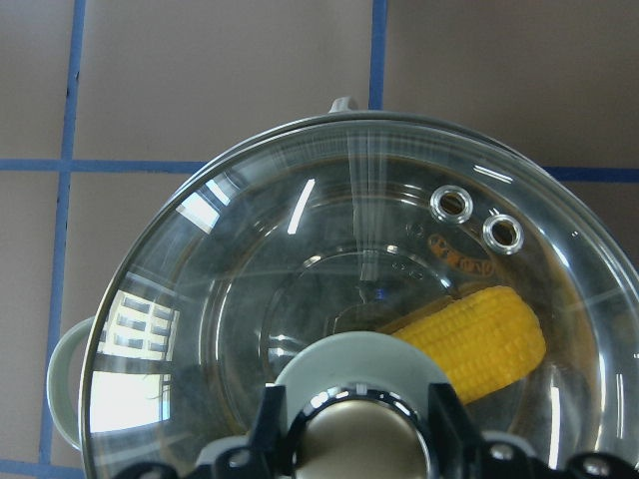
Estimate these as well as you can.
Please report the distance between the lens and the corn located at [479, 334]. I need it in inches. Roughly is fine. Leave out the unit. 9
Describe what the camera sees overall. The camera looks down at a round, clear lid over a pot, with a piece of yellow corn visible through the lid. The gripper is at the bottom of the view, around a rounded knob. Underneath is a surface of beige-grey tiles with blue lines between them.
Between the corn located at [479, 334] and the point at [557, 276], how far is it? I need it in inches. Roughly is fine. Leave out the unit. 2
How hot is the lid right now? Can't tell from the photo.
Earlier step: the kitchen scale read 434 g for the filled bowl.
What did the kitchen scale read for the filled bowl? The scale read 434 g.
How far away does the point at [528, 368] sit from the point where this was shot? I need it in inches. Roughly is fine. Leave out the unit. 9
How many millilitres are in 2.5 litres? There are 2,500 millilitres in 2.5 litres.
